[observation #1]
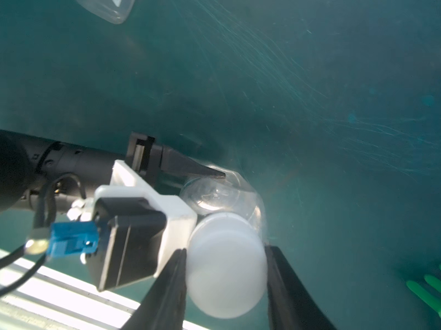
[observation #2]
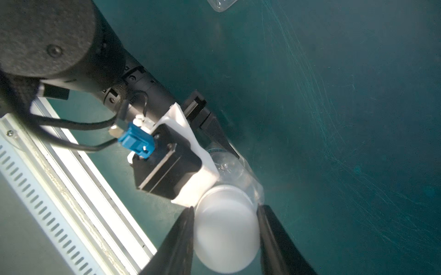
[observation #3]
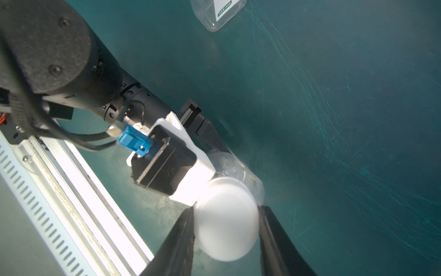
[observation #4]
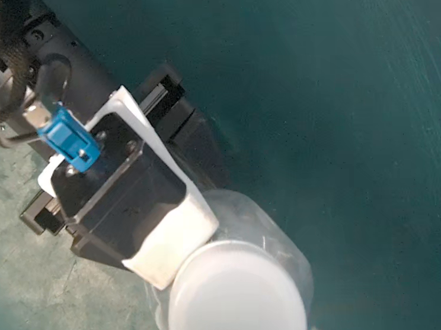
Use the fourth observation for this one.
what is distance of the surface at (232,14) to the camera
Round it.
29 cm.
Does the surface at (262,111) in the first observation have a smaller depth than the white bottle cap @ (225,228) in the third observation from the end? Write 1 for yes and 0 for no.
0
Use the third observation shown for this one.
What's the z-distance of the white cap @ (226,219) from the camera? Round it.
9 cm.
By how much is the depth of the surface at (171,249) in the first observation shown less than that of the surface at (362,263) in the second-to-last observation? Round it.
13 cm.
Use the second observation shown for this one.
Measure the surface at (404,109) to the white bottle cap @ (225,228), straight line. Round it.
35 cm.
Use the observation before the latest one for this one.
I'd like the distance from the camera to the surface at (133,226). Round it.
26 cm.
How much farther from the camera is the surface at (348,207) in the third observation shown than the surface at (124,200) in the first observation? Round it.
14 cm.
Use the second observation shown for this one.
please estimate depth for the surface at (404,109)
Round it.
25 cm.
